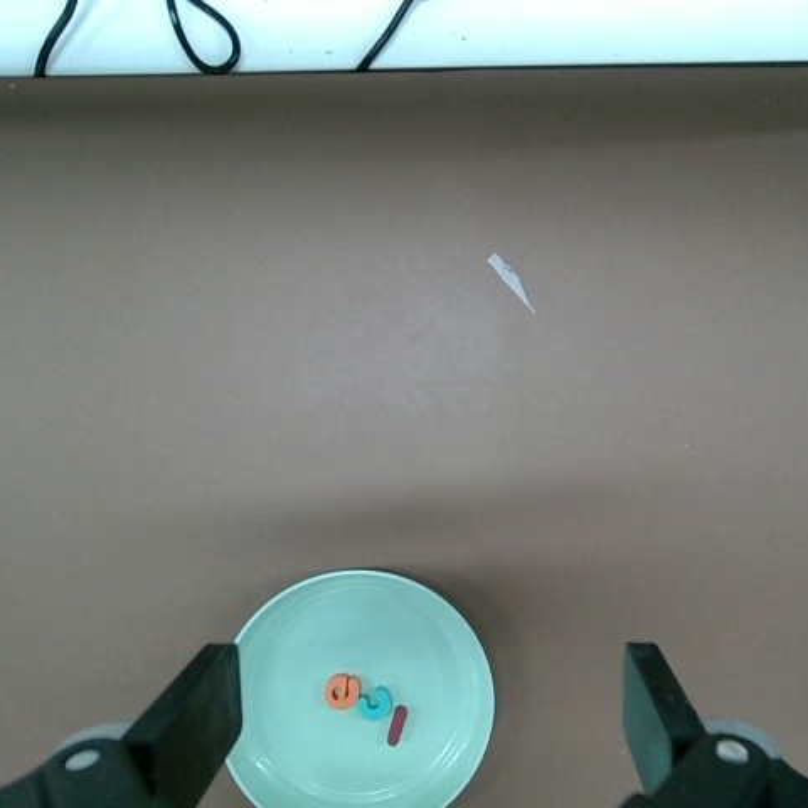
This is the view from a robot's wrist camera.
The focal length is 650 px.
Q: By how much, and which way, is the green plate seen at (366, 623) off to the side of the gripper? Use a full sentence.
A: With respect to the gripper tips, the lateral displacement of the green plate seen at (366, 623) is 7.1 centimetres left.
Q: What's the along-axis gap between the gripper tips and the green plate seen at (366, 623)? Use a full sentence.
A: The axial distance from the jaws to the green plate seen at (366, 623) is 31.2 centimetres.
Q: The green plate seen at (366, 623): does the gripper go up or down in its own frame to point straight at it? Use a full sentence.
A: For pointing at the green plate seen at (366, 623), the required vertical shift in the gripper's own frame is down.
